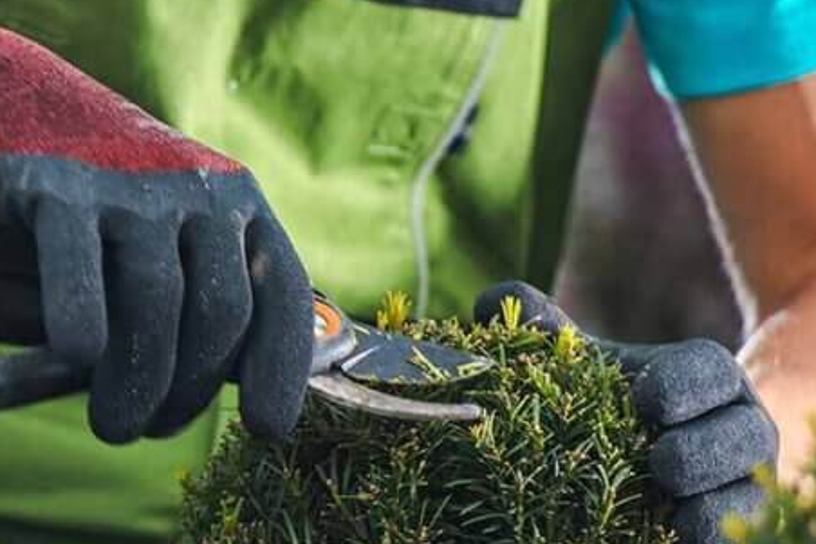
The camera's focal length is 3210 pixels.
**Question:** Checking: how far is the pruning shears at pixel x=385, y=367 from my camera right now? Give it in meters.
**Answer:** 1.40 meters.

